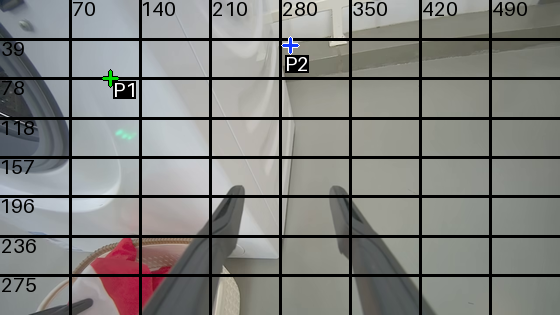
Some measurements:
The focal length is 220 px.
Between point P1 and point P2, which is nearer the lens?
point P1
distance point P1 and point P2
85.9 centimetres
